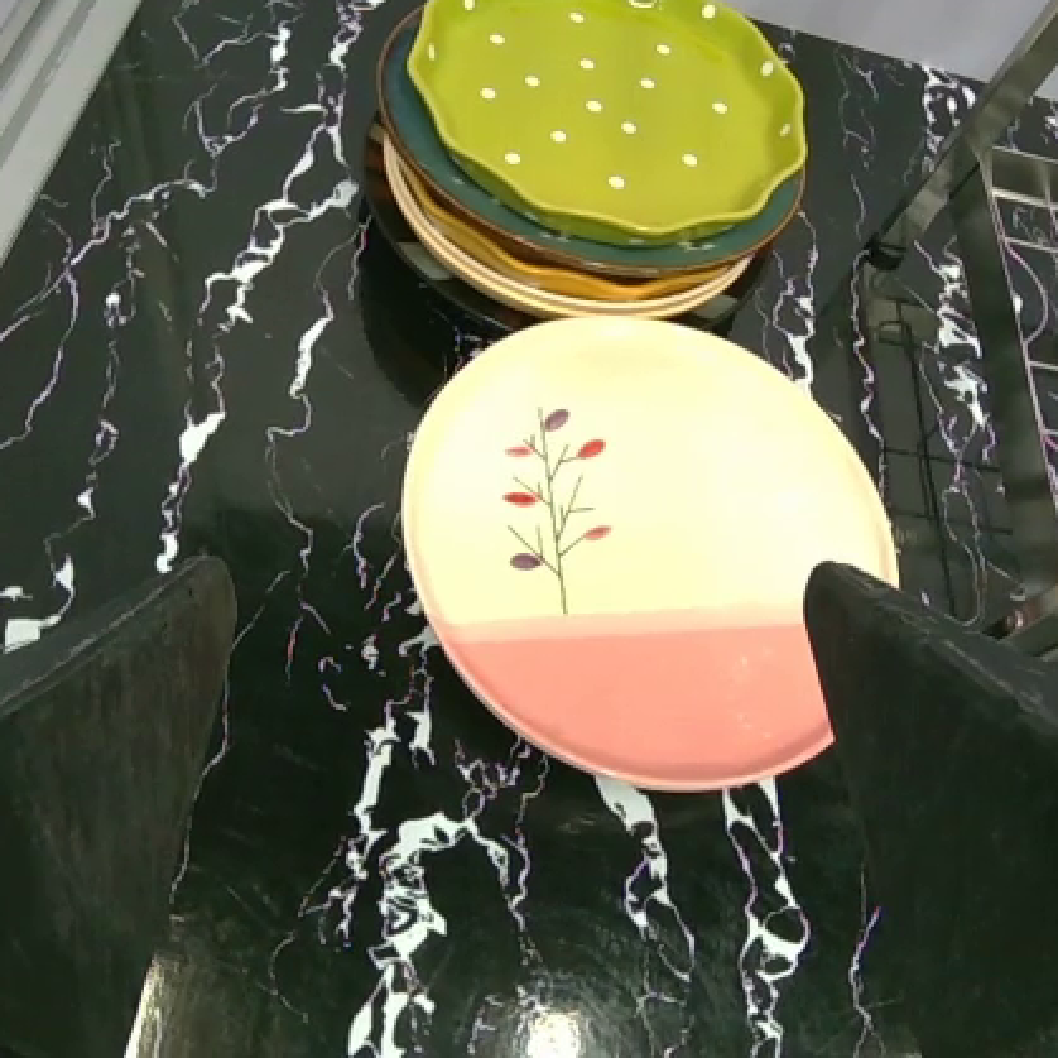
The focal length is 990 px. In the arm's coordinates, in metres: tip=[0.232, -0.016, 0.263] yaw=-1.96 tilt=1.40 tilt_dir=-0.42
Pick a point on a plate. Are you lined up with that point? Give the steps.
Plate: at (627, 496)
Where the gripper would land if lowered straight down: (396, 854)
Offset right in the picture ~ 0.084 m
Offset up in the picture ~ 0.145 m
Picture right, in the arm's axes = (cos(yaw), sin(yaw)) = (cos(-1.96), sin(-1.96)) = (-0.379, -0.925)
Picture up, in the arm's axes = (-sin(yaw), cos(yaw)) = (0.925, -0.379)
Move = offset right * picture right + offset up * picture up = 0.084 * (-0.379, -0.925) + 0.145 * (0.925, -0.379) = (0.102, -0.133) m
Target = tip + move = (0.232, -0.016) + (0.102, -0.133) = (0.334, -0.149) m
Distance to move = sqrt(0.102**2 + (-0.133)**2) = 0.168 m
Lined up (within 0.02 m)? 0.168 >= 0.02, so no
